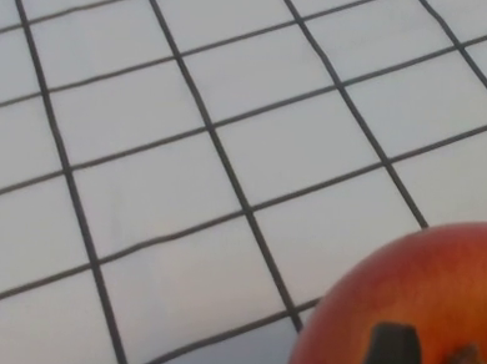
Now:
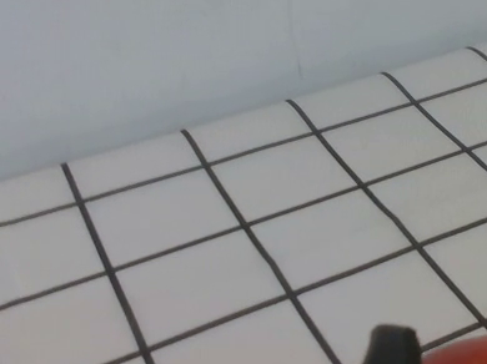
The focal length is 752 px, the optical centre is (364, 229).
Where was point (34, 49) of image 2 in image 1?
out of view
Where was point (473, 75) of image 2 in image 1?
out of view
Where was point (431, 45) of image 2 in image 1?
out of view
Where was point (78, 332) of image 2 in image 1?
[150, 108]
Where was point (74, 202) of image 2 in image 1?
out of view
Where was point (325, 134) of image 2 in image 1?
out of view
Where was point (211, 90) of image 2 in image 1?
out of view
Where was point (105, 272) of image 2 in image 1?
[173, 57]
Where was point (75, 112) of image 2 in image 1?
out of view
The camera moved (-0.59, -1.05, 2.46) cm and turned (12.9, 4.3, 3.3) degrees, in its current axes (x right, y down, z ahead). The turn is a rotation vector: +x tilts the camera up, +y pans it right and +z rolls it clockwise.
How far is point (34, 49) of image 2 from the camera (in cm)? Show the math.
Same point in image 1: out of view, so can't triangulate
Estimated depth ≈ 28.0 cm
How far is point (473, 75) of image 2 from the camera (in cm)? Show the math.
Same point in image 1: out of view, so can't triangulate
Estimated depth ≈ 36.0 cm
